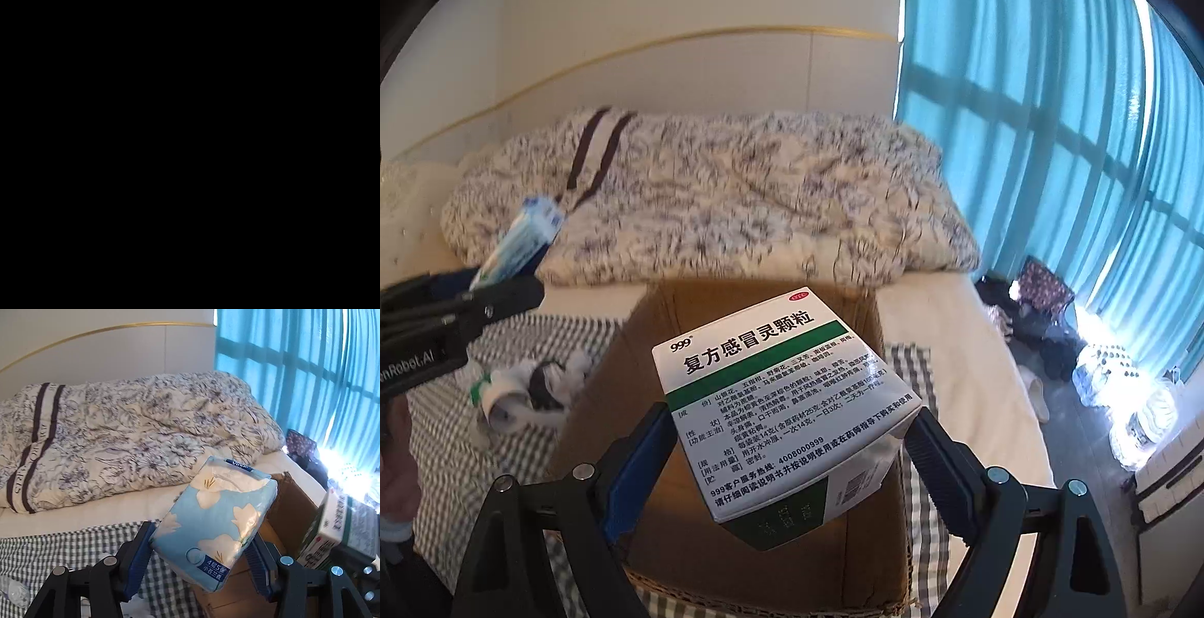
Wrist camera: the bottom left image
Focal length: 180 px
1. I'd like the distance from the camera to the light-blue tissue pack at pixel 217,522. Round it.
Seen from the camera, the light-blue tissue pack at pixel 217,522 lies at a depth of 9 cm.
2. At what distance from the camera does the flowered quilt at pixel 115,441 appear? Round it.
The flowered quilt at pixel 115,441 is at a depth of 60 cm.
3. The spot at 304,388 is it farther from camera than the open cardboard box at pixel 288,495?
yes
4. From this vantage point, how far off is the spot at 187,543? Round it.
The z-distance from the camera to the spot at 187,543 is 9 cm.
